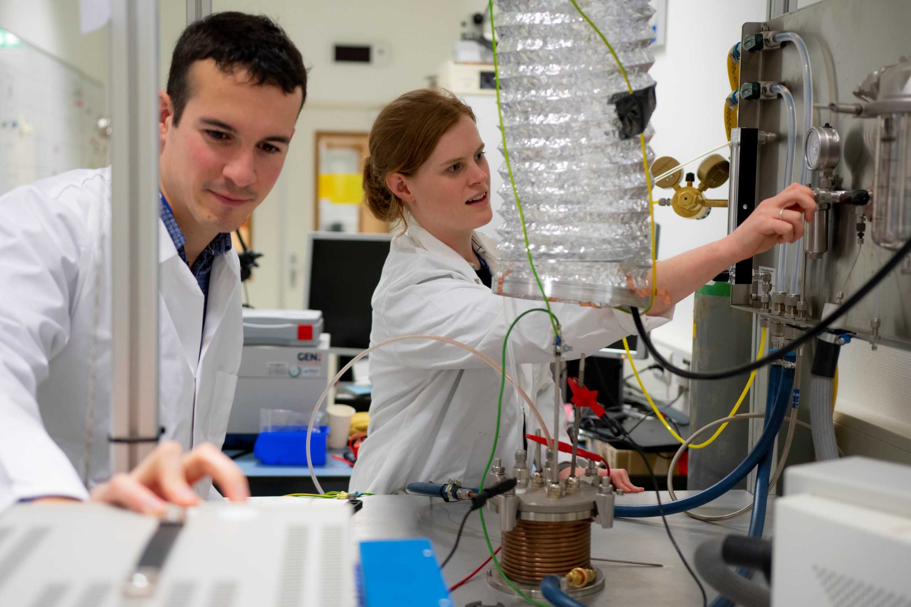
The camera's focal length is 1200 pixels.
Measured from the camera, the surface at (x=134, y=429) is 4.4 ft away.
The estimated depth of the white flexible hose located at (x=404, y=339) from the camera is 6.7 ft.
Comparing the surface at (x=840, y=223) with the surface at (x=452, y=191), the object at greater depth is the surface at (x=452, y=191).
The depth of the blue rubber hose located at (x=727, y=479) is 6.4 ft.
The clear plastic tubing located at (x=806, y=128) lies at roughly 6.4 ft from the camera.
